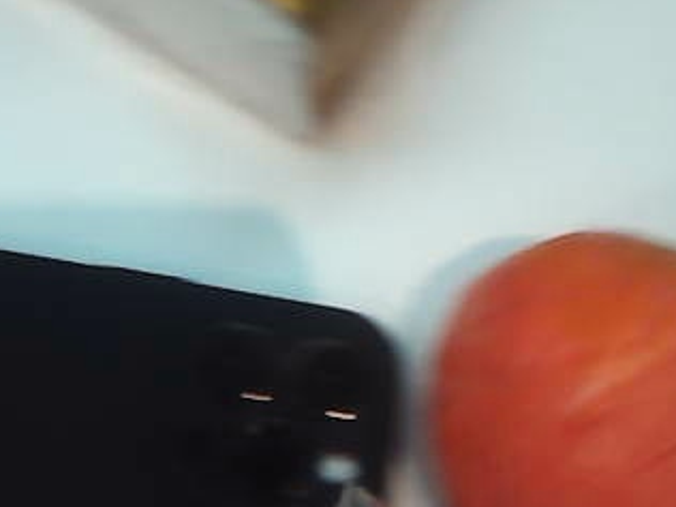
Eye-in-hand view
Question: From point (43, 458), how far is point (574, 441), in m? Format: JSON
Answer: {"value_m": 0.103}

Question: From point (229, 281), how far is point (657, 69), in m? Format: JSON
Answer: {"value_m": 0.116}

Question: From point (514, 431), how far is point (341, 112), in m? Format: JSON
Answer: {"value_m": 0.093}

